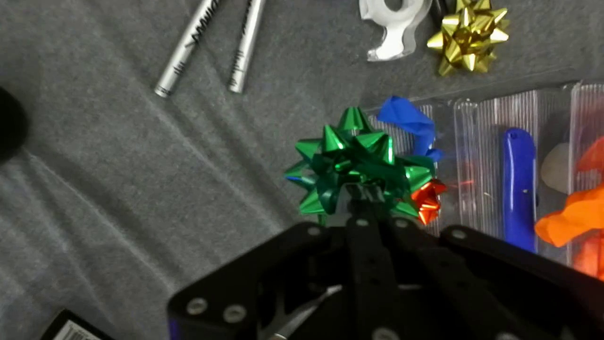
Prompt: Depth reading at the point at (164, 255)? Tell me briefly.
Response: 33.6 cm.

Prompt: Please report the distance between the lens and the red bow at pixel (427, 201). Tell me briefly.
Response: About 31.7 cm.

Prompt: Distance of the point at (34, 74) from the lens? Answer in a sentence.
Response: Its depth is about 28.1 cm.

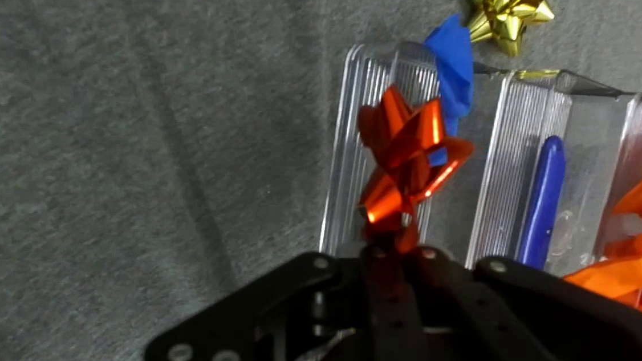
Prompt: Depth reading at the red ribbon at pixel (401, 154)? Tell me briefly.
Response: 13.3 cm.

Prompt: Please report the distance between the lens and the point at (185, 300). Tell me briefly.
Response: About 19.7 cm.

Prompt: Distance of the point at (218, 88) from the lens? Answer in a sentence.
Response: Its depth is about 18.7 cm.

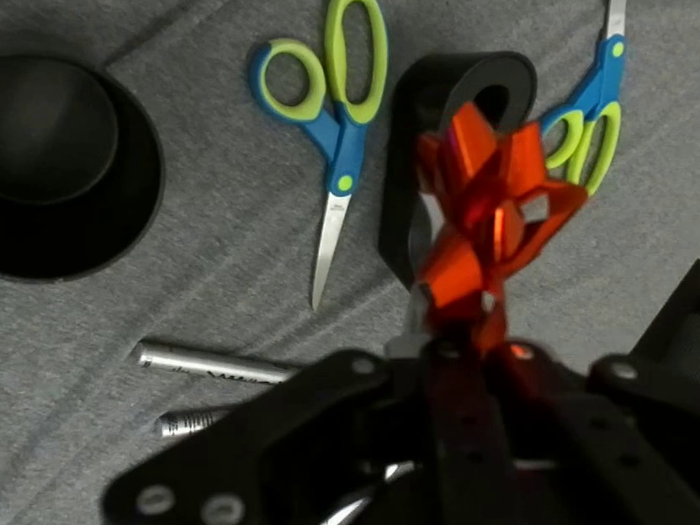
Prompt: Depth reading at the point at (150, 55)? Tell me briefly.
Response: 31.3 cm.

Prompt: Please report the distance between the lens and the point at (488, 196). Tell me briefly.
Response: About 13.1 cm.

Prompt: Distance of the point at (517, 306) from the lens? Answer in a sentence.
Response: Its depth is about 54.4 cm.

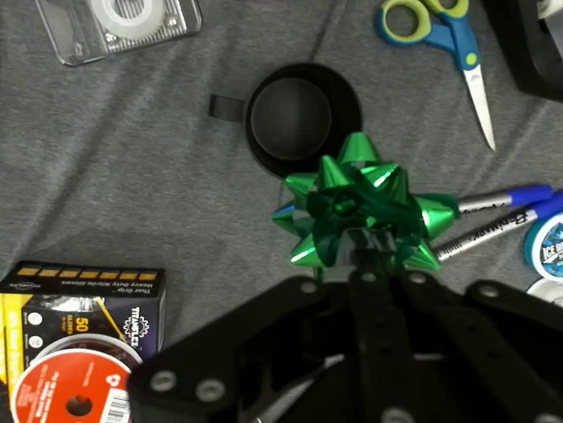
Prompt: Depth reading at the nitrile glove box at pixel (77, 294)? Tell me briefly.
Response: 35.9 cm.

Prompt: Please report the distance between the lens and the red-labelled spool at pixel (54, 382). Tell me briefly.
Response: About 33.6 cm.

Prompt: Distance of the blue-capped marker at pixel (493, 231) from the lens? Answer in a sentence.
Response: Its depth is about 45.2 cm.

